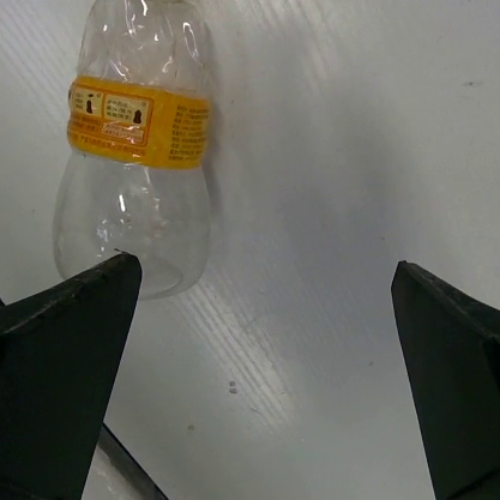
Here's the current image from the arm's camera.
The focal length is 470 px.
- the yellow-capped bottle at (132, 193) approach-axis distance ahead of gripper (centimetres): 5
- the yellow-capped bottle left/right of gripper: left
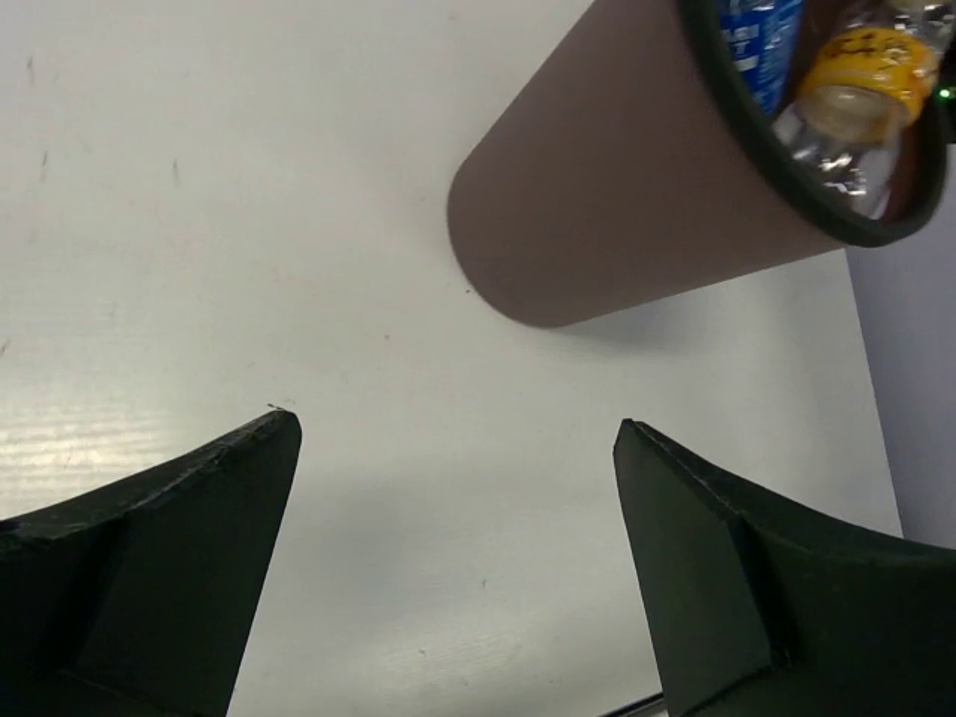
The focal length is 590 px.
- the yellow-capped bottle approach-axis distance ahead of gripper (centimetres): 20
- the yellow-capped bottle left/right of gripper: right
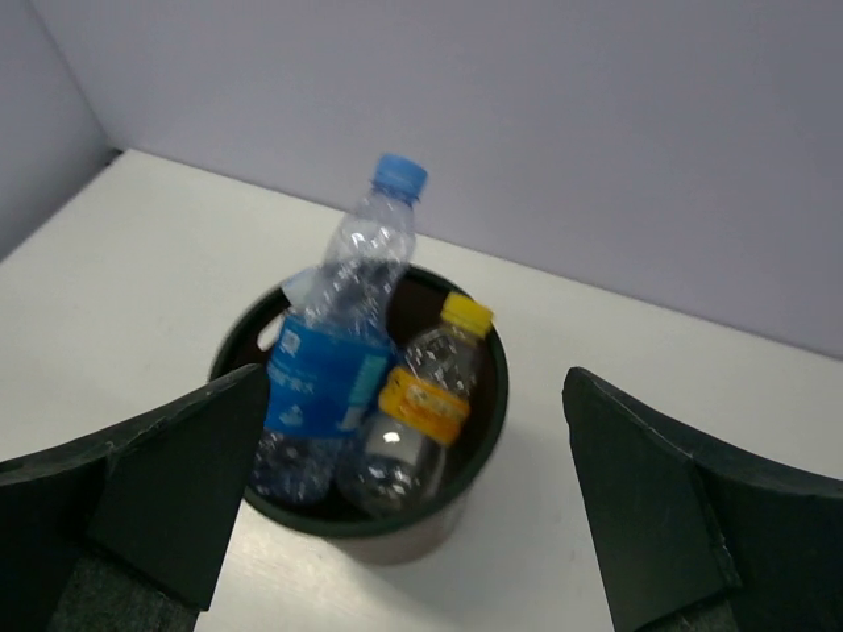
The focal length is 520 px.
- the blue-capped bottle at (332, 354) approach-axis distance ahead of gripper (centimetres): 10
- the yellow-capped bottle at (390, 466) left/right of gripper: left
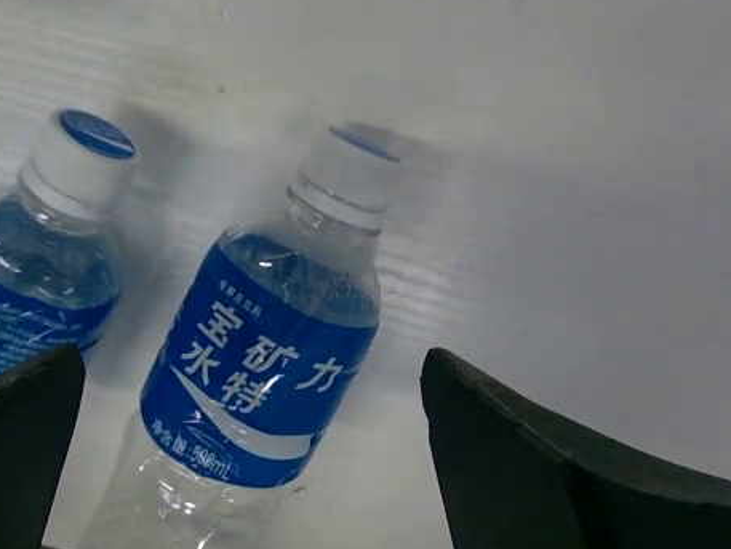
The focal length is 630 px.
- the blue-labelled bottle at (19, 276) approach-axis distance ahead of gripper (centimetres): 4
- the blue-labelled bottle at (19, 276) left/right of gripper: left
